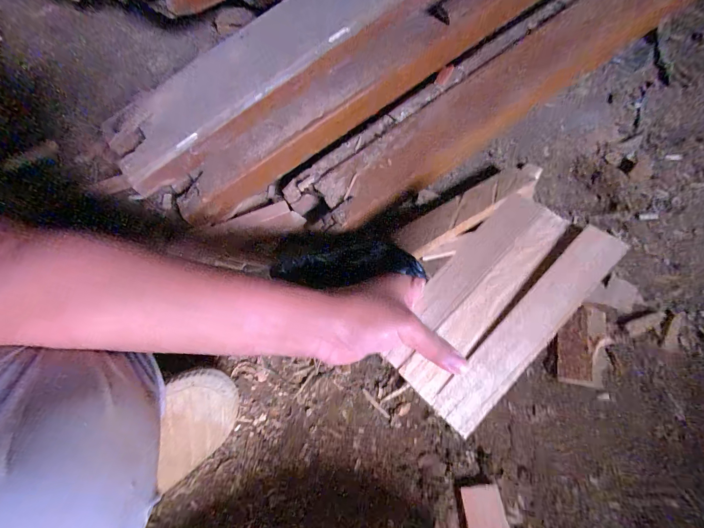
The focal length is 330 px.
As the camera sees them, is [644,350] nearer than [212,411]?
No

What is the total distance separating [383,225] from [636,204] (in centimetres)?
40.3

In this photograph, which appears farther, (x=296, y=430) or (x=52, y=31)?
(x=52, y=31)

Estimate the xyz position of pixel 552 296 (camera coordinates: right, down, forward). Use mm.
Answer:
(178, 29, 295)

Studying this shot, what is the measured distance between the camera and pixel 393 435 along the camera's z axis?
375 millimetres

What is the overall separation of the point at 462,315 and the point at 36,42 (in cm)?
126.1

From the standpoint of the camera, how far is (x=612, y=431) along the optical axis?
1.202 feet

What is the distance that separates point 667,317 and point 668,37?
608 millimetres

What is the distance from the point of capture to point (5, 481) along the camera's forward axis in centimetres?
17.2

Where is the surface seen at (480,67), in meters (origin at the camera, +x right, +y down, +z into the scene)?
(0.200, -0.304, 0.516)

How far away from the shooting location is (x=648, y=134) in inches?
23.12

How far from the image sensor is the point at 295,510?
0.342m

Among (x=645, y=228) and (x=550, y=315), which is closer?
(x=550, y=315)

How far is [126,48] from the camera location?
878 millimetres

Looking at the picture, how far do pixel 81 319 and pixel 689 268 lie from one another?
0.698 m

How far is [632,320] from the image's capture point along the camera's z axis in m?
0.425

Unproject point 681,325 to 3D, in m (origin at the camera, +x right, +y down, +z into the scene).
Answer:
(0.421, 0.079, 0.425)

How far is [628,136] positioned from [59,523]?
2.762 ft

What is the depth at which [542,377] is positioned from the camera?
1.320 feet

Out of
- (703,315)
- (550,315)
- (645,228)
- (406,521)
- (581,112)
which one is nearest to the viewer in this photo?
(550,315)

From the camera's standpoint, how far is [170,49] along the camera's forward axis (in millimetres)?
848

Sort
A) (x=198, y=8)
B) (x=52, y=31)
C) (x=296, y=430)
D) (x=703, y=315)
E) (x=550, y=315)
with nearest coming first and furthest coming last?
(x=550, y=315), (x=296, y=430), (x=703, y=315), (x=198, y=8), (x=52, y=31)

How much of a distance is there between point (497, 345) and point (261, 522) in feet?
0.962
